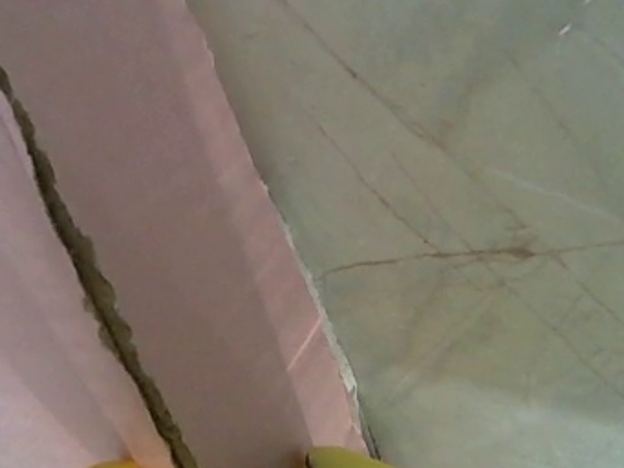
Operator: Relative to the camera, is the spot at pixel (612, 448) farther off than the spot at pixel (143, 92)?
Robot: yes
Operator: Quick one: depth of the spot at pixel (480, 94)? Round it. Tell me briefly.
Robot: Roughly 8 centimeters.
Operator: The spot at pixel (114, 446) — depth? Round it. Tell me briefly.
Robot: The camera is 9 centimeters from the spot at pixel (114, 446).
